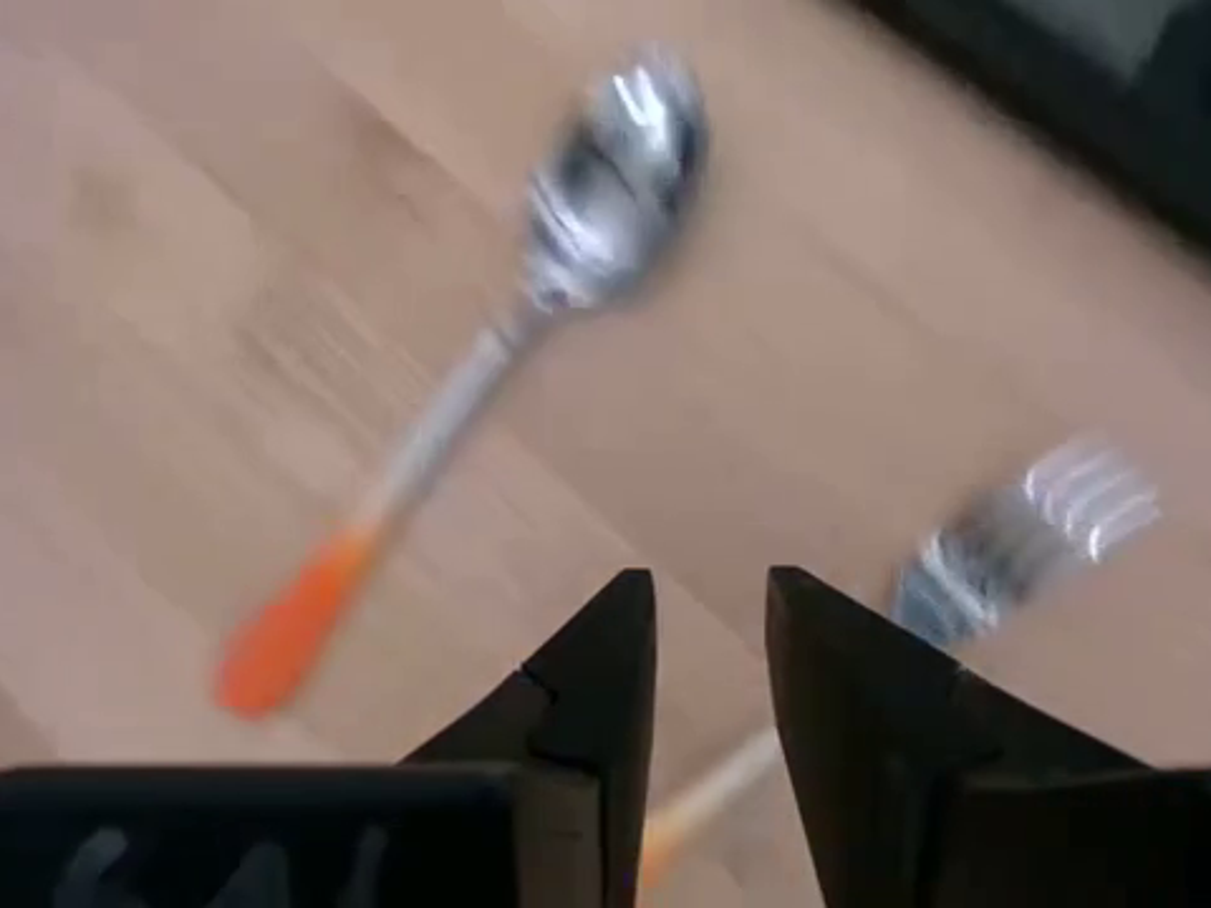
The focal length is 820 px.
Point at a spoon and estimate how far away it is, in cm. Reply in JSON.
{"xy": [619, 175], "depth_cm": 21.0}
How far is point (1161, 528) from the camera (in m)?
0.211
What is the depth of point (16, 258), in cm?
23.8
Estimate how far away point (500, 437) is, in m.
0.223
